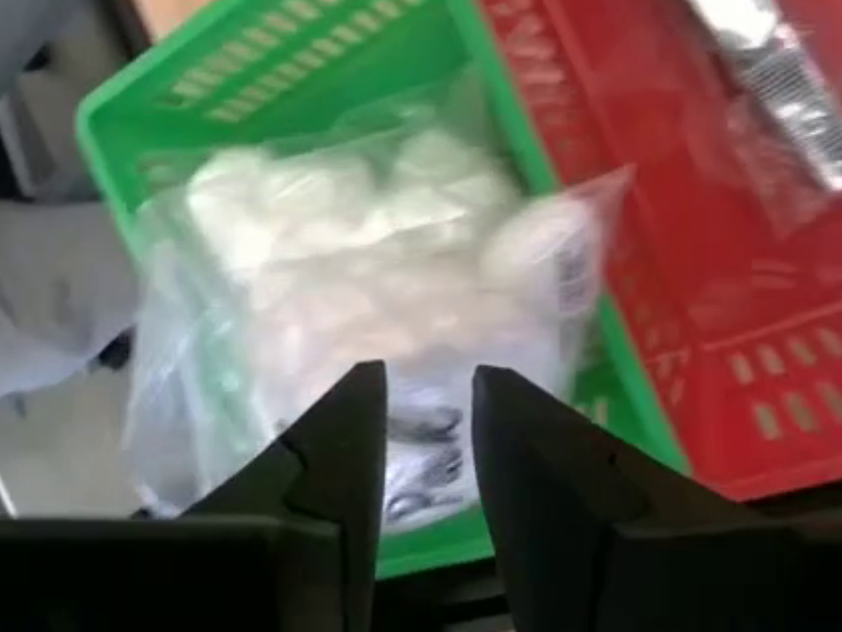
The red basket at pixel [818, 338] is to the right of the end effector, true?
Yes.
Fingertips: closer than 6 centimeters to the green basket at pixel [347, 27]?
No.
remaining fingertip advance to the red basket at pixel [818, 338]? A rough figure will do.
Approx. 2 inches.
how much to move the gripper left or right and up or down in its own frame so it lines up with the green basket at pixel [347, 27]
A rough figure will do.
1 inch to the left / 2 inches up.
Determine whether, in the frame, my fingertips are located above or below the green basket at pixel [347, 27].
The fingertips appear below the green basket at pixel [347, 27] in the frame.
